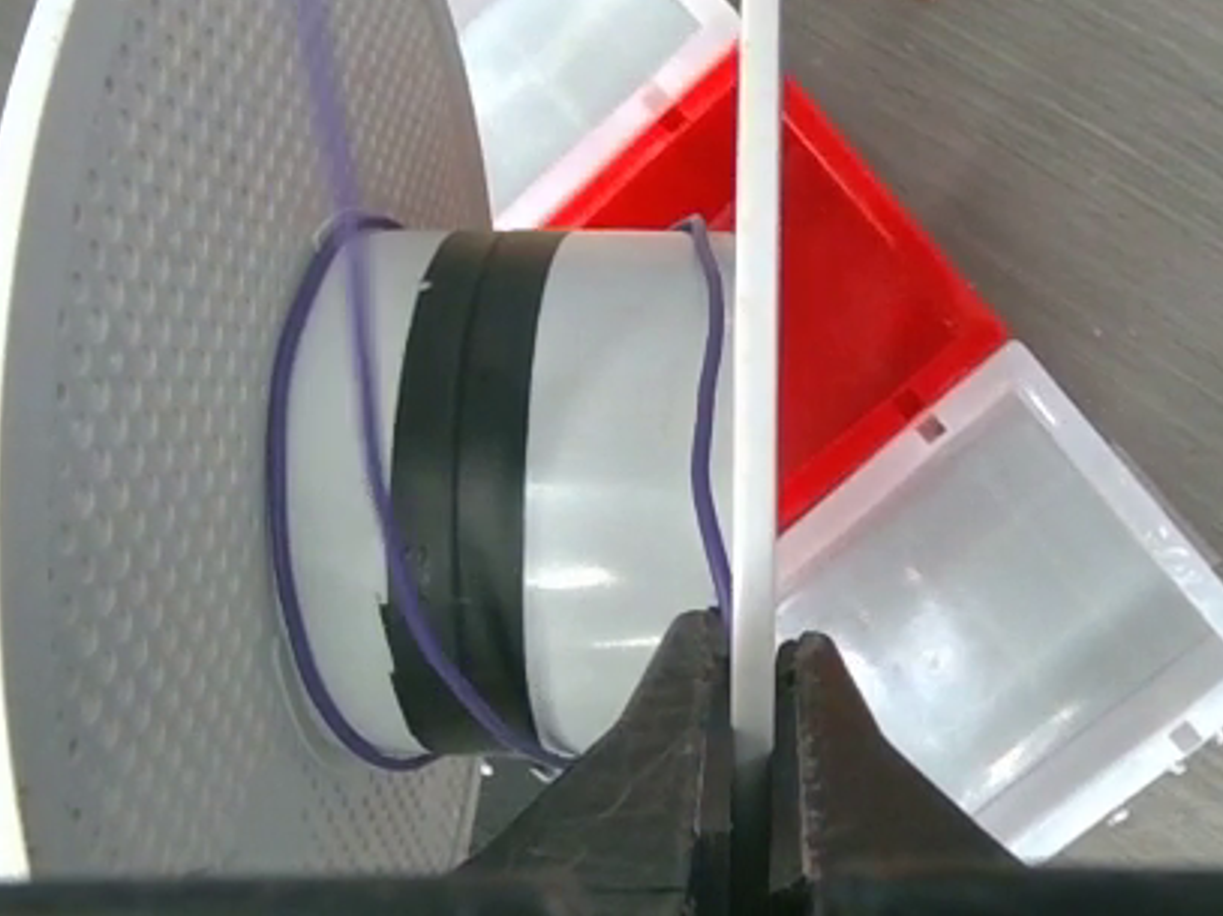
Q: Plotting raw top-origin pixel (x, y) centers on a standard y-up chart, which point sits nearer the chart's bottom, the spool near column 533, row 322 or the perforated disc flange?
(A) the spool
(B) the perforated disc flange
A: (A)
Q: Were the photo reflected across its horizontal midline, where would the perforated disc flange end up, right or left?
(A) right
(B) left
A: (B)
Q: If the right half of the photo were blacked out, could you still see the perforated disc flange?
(A) yes
(B) no
A: (A)
